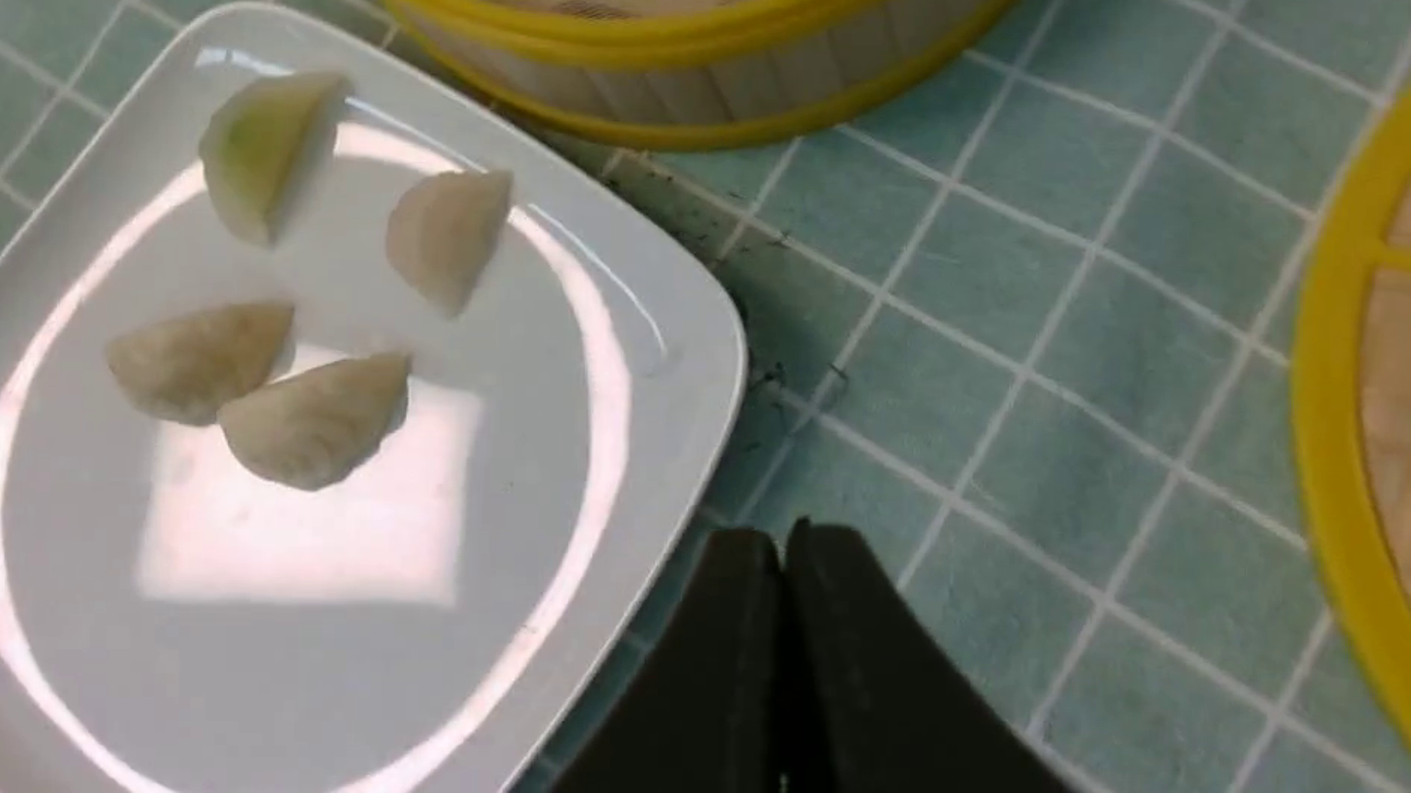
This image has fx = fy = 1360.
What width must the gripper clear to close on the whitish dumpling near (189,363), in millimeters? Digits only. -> 31
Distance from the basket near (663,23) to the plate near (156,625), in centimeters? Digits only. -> 22.9
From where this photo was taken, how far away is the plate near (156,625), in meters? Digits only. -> 0.399
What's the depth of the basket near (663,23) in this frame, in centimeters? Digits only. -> 36.1
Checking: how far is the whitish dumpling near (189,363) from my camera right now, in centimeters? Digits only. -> 41.4
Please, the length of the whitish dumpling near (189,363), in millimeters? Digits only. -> 52
